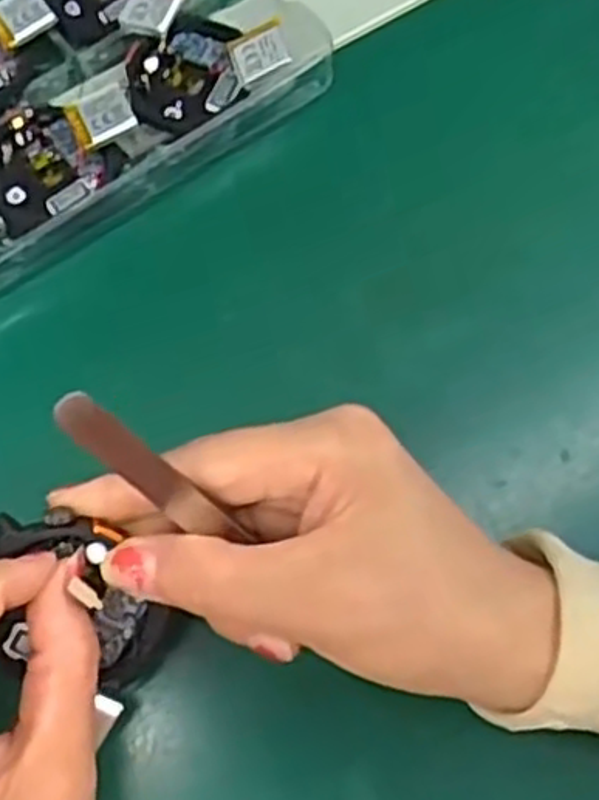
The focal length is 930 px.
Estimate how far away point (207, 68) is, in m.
0.345
